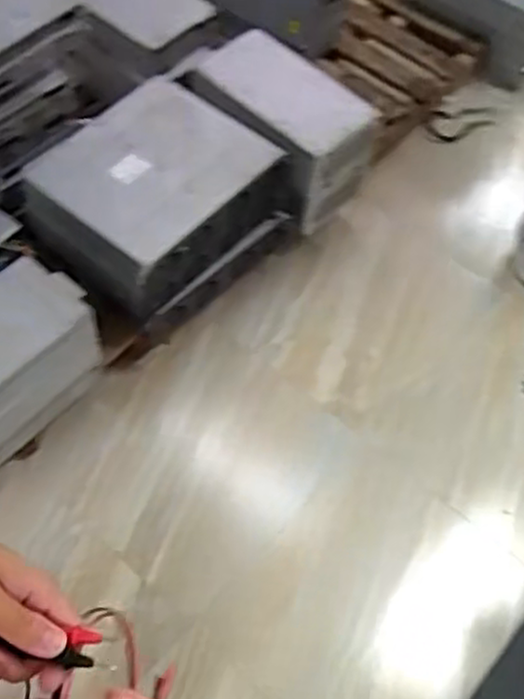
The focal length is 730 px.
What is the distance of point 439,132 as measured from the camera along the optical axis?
236.6 centimetres

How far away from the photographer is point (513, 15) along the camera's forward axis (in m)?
2.317

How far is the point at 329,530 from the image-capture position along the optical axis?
5.470 feet

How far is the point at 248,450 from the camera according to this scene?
176.3cm

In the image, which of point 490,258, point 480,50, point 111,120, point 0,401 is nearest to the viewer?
point 0,401

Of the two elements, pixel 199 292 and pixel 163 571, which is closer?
pixel 163 571

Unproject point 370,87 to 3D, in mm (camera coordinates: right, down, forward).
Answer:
(304, -751, 2324)

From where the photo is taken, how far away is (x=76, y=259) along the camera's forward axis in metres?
1.612

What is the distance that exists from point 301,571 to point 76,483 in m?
0.549

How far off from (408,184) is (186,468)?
1.100m

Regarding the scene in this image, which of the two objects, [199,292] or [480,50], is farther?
[480,50]

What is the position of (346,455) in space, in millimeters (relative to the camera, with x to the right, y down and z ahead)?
(200, 262, 1781)

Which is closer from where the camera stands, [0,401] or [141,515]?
[0,401]

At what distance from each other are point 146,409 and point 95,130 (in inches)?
25.42

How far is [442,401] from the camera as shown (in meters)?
1.862

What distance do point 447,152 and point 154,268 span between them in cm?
119.6

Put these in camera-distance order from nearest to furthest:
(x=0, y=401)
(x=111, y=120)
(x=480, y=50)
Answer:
(x=0, y=401), (x=111, y=120), (x=480, y=50)

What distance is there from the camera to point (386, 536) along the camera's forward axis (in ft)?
5.475

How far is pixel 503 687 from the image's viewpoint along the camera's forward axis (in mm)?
1490

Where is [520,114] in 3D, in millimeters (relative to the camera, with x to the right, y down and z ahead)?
(752, -676, 2400)

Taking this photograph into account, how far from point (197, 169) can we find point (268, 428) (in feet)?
2.031

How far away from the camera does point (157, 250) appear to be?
4.975 feet

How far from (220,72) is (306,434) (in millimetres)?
909
